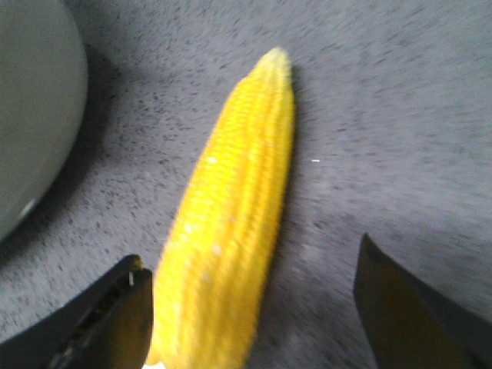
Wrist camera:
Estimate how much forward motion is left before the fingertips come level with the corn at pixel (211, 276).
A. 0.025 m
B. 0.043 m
B. 0.043 m
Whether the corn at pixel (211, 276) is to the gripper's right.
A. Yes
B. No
B. No
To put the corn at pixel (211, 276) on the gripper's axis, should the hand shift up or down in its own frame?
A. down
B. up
A. down
